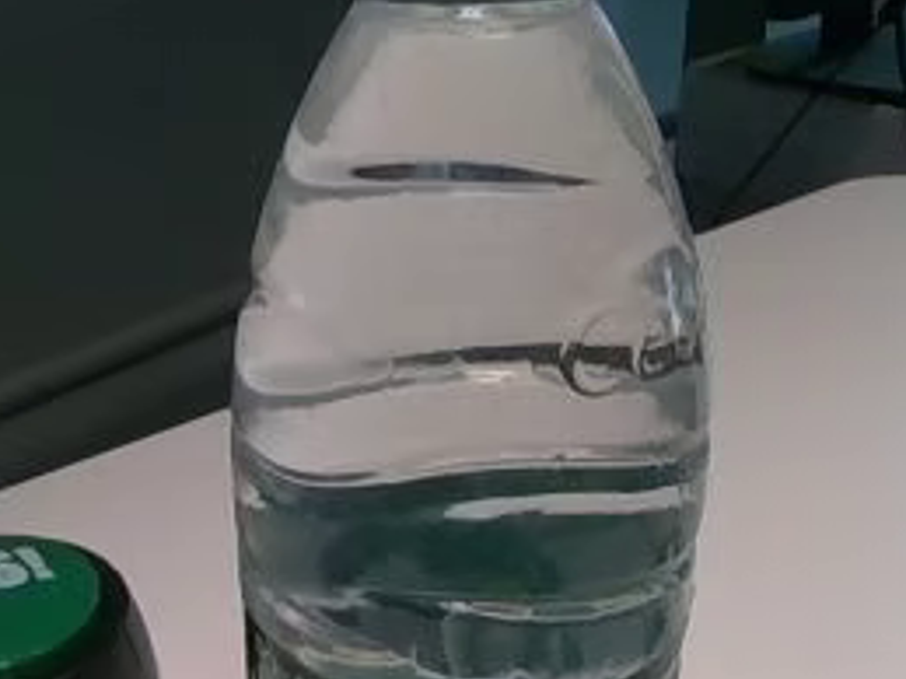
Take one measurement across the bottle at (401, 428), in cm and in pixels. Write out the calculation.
Physical span ≈ 5.9 cm
Edges: (236, 428), (704, 428)
Span in the image = 704 - 236 = 468 px
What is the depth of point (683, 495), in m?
0.173
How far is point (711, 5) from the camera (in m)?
1.118
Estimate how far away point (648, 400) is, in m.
0.164
